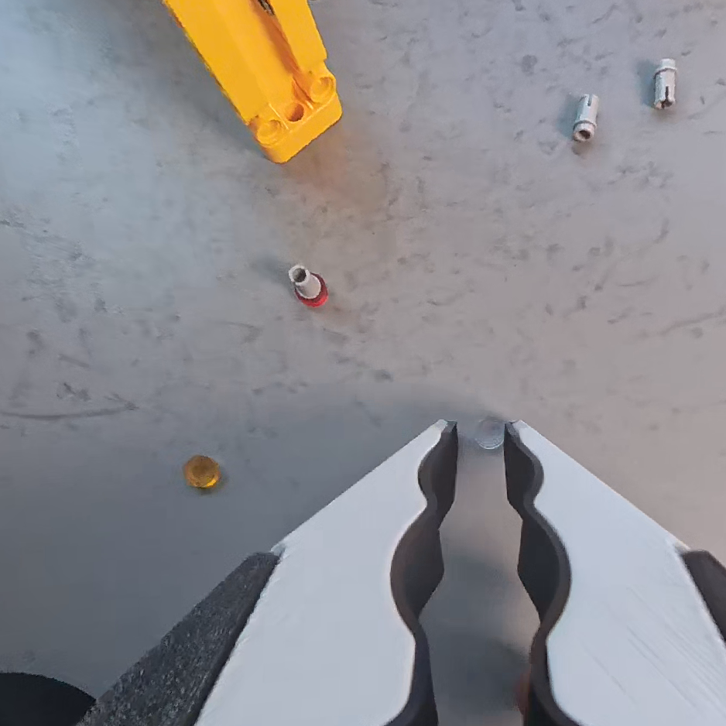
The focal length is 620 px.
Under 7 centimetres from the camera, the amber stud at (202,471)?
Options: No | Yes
No
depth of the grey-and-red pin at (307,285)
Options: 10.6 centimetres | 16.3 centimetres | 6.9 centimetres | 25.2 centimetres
16.3 centimetres
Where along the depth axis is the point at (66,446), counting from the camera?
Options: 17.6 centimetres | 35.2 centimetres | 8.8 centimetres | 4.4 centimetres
17.6 centimetres
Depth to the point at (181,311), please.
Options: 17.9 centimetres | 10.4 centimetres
17.9 centimetres
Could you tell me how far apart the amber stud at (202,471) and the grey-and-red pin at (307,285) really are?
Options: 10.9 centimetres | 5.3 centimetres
5.3 centimetres
